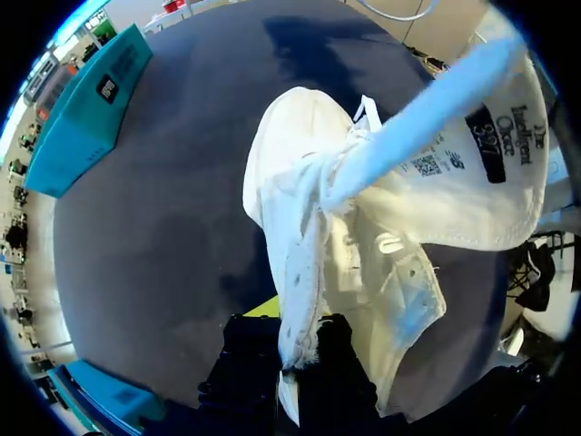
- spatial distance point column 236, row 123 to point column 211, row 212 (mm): 111
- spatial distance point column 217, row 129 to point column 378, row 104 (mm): 218
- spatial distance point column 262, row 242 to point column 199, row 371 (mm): 181
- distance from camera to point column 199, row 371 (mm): 159
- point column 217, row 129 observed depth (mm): 205
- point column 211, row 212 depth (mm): 189
